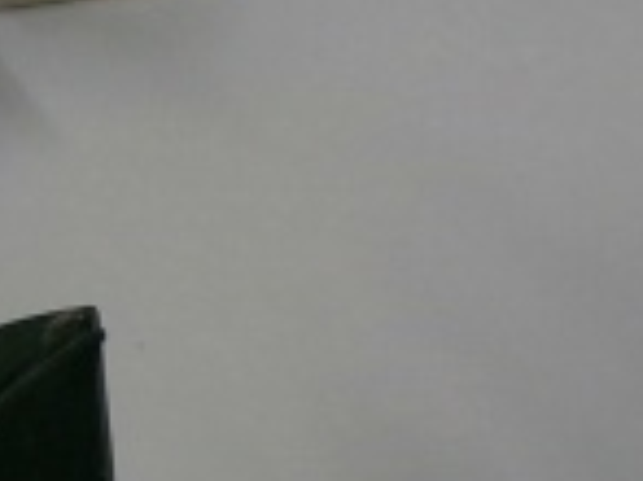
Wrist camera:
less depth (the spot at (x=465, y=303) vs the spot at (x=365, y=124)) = the spot at (x=465, y=303)
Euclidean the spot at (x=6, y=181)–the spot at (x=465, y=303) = 0.15 m
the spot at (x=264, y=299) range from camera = 0.23 m
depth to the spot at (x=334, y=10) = 0.30 m
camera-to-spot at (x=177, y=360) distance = 0.23 m
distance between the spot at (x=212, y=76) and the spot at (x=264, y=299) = 0.09 m
